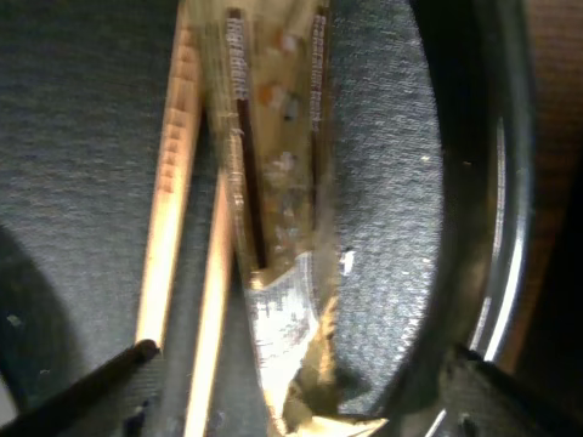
Query: From the point at <332, 345>, how far is the point at <361, 24>? (in inches) Tell me briefly.
Result: Estimated: 4.0 inches.
Query: Distance from the point at <284, 250> to the point at <261, 45>? (in inches) Tell me briefly.
Result: Around 1.7 inches.
Query: I want to know how far the point at <75, 73> is from the point at <480, 160>. (in inches) Tell me briefly.
Result: 4.3 inches or so.
Query: What distance separates the point at <261, 45> from the camera? (in inches) Tell me briefly.
Result: The depth is 2.8 inches.
Query: closer to camera: the point at <332, 345> or the point at <361, 24>? Tell me briefly.
Result: Closer: the point at <361, 24>
Query: How much distance separates the camera from the point at <75, 73>? (in inches) Tell me briefly.
Result: About 4.1 inches.
